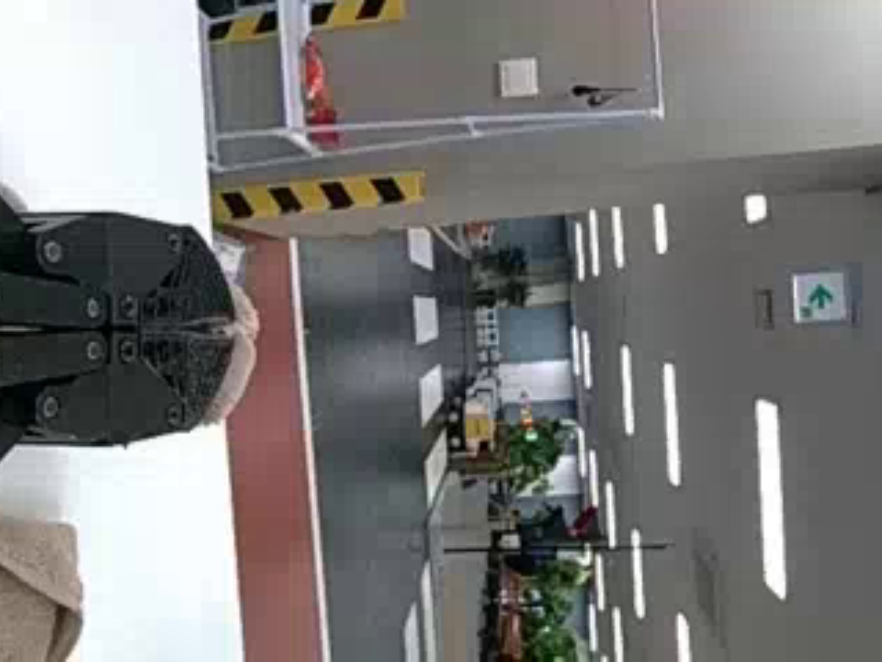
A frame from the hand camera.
Would the white sign at (819, 288) go between two walls 0.4 metres apart? Write 1 for yes and 0 for no.
1
From this vantage point, how far off is the white sign at (819, 288) (metres)? No need to be exact. Tell me briefly.
Approximately 2.7 metres.
